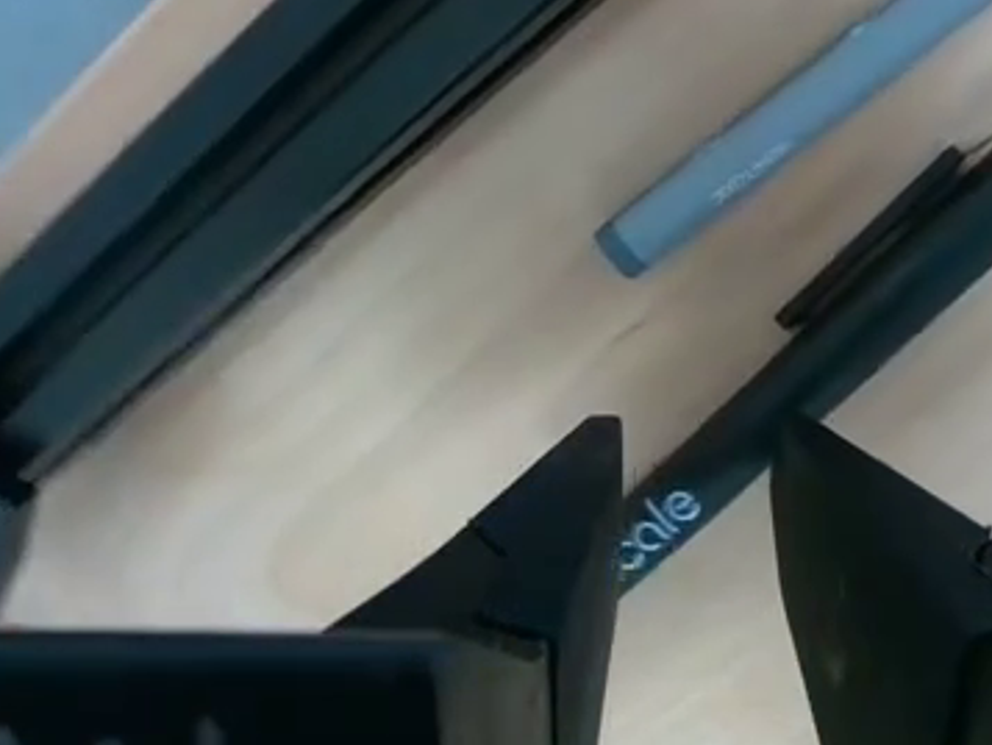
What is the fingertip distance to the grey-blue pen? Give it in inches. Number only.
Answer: 1.4
